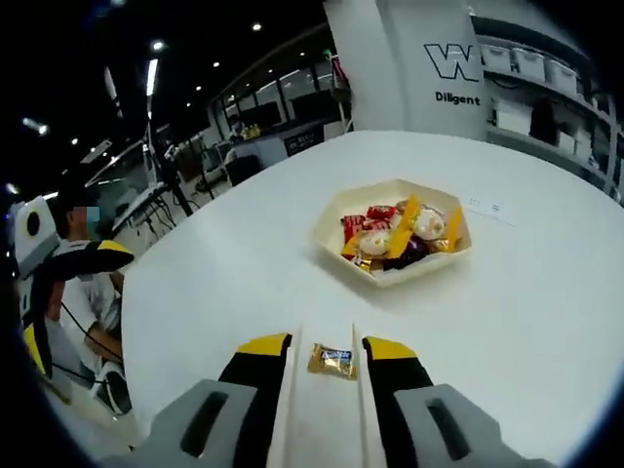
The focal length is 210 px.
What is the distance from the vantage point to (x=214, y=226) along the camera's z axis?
43.6cm

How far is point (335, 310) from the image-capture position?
8.07 inches

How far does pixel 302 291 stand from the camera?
0.771 ft

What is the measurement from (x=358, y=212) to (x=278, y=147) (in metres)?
2.053

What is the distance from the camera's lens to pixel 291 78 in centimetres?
301.9

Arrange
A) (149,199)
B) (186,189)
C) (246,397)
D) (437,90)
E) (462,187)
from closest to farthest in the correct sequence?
(246,397)
(462,187)
(149,199)
(437,90)
(186,189)

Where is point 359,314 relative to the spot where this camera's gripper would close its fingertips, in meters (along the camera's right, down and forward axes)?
(0.024, 0.014, 0.067)

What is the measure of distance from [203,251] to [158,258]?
18.0 centimetres

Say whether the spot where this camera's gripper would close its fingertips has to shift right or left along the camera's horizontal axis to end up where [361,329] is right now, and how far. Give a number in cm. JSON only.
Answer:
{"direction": "right", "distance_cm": 2.4}

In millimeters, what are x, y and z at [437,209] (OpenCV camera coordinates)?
(175, -54, 282)

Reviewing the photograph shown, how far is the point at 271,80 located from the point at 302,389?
190.84 inches

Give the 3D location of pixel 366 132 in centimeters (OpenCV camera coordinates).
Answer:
(21.3, -57.0, 92.3)

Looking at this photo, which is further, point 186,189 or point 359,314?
point 186,189

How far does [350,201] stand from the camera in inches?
13.20

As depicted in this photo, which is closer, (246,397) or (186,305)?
(246,397)

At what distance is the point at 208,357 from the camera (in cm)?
18.1

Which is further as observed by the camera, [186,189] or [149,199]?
[186,189]

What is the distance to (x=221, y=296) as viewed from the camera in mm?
253

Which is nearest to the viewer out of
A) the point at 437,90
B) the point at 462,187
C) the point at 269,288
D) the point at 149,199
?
the point at 269,288

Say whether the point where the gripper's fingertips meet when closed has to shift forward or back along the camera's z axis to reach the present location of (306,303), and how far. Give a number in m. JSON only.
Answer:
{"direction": "forward", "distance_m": 0.092}

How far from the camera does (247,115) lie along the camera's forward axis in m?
2.243

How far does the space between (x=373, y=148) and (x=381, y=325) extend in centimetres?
61.9

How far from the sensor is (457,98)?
1492 millimetres

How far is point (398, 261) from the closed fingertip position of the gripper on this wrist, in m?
0.098

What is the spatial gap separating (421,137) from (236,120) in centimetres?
289.9

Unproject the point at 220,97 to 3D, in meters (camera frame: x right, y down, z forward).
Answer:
(-2.702, -3.827, 3.868)

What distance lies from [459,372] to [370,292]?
12.6 cm
